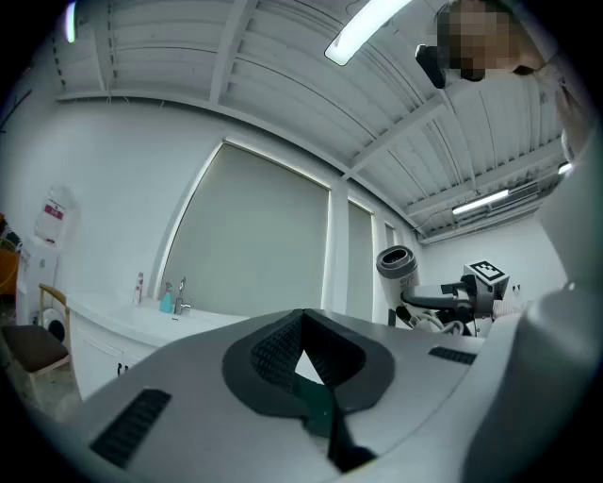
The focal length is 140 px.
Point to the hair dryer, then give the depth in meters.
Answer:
(397, 266), 0.197 meters

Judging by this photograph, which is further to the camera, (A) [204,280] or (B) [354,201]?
(B) [354,201]

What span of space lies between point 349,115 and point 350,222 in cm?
141.8

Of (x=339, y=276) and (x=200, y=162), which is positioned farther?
(x=339, y=276)

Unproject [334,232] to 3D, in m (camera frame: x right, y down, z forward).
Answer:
(0.400, -0.111, 1.706)

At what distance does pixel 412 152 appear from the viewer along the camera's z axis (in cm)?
146.8

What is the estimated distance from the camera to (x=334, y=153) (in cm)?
170.2

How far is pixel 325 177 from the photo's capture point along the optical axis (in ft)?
6.003

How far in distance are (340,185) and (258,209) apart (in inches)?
48.56

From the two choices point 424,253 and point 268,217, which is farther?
point 424,253

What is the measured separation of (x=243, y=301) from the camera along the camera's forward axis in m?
1.118

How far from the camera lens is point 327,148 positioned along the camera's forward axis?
1.662 metres

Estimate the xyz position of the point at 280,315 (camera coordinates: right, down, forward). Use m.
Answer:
(-0.015, 0.053, 0.095)

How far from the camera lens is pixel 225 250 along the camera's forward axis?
115.1 cm

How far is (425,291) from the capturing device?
0.542 ft

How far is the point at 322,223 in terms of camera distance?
1789mm

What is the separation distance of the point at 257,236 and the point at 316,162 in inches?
50.26

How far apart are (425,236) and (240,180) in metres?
4.265
